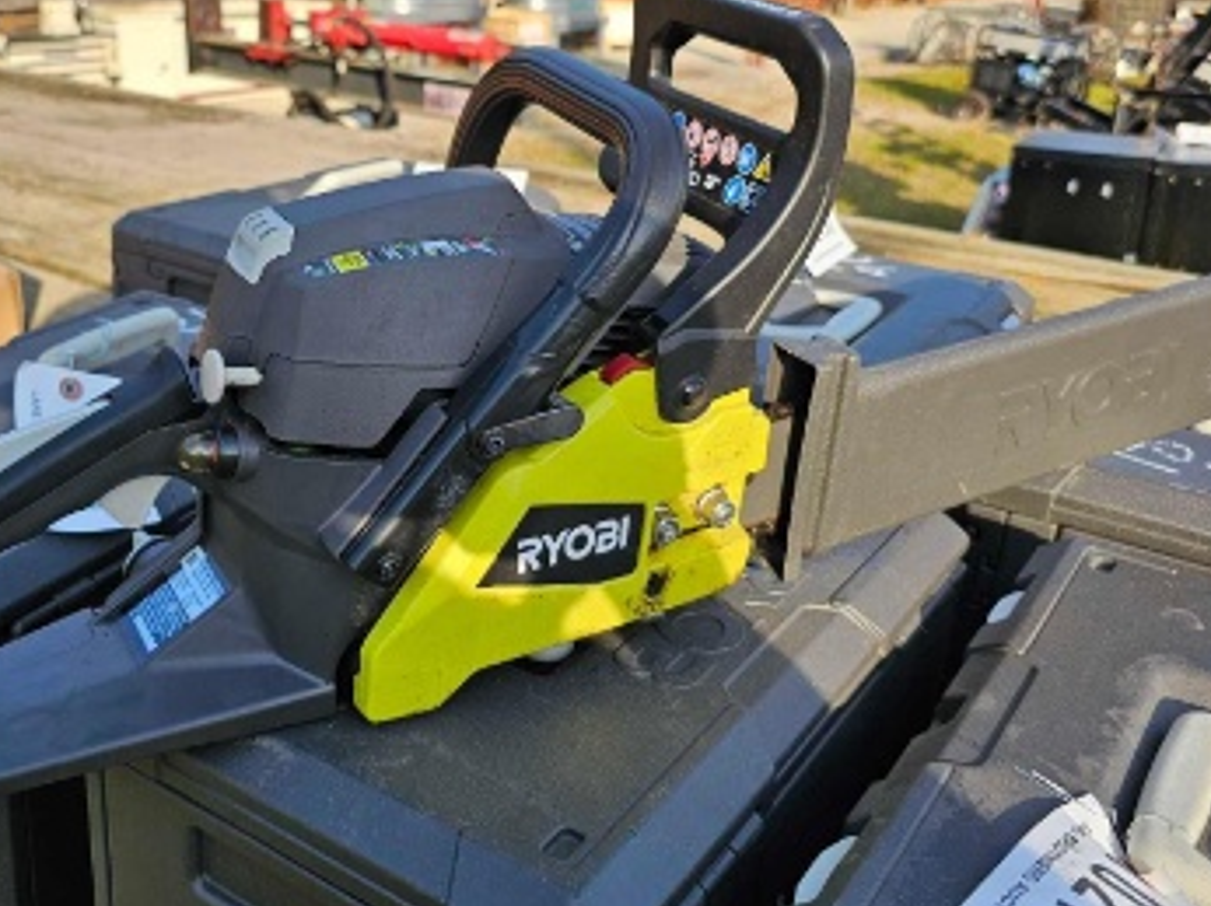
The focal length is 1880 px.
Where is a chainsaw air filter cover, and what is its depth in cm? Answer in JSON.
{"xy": [376, 299], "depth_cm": 81.6}
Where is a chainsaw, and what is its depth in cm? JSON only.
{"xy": [523, 421], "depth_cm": 83.2}
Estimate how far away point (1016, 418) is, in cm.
102.9
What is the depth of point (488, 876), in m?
0.764
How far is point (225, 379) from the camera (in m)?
0.818
